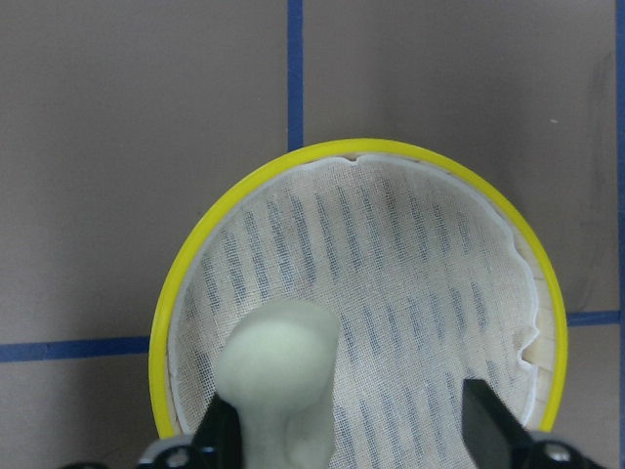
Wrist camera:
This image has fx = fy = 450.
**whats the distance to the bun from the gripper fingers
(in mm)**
26mm away.

